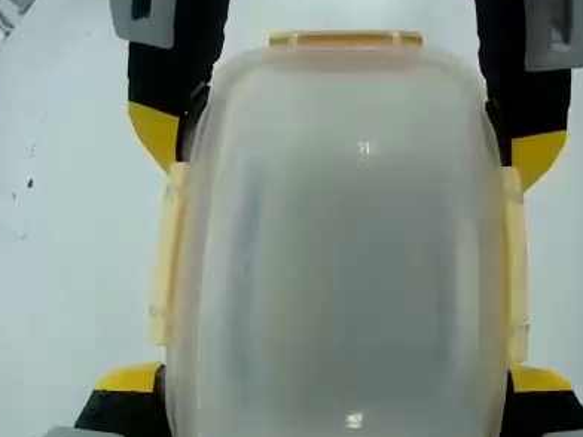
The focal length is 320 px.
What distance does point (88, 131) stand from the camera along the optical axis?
235 mm

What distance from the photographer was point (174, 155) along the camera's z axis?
0.379 feet

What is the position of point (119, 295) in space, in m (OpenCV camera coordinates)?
(-0.116, 0.049, 0.182)

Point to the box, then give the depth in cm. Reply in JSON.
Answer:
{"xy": [342, 278], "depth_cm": 14.1}

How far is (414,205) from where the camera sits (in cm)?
14.1

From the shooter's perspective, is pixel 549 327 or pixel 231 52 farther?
pixel 231 52

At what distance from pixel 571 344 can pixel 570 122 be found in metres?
0.150

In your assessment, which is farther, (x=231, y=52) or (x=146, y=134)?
(x=231, y=52)

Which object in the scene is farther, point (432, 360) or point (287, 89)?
point (287, 89)

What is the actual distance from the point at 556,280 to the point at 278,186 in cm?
16.1

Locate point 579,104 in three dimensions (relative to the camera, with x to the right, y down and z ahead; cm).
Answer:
(20.7, -8.9, 14.8)

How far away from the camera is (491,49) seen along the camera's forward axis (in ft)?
0.213

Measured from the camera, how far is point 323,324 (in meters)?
0.139

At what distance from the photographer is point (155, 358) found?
0.541 ft

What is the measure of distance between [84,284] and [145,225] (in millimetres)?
73

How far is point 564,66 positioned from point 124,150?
258 mm

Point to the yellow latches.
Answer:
(174,256)

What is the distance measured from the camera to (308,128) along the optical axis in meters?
0.157

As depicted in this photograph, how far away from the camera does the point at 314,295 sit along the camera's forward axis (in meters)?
0.142
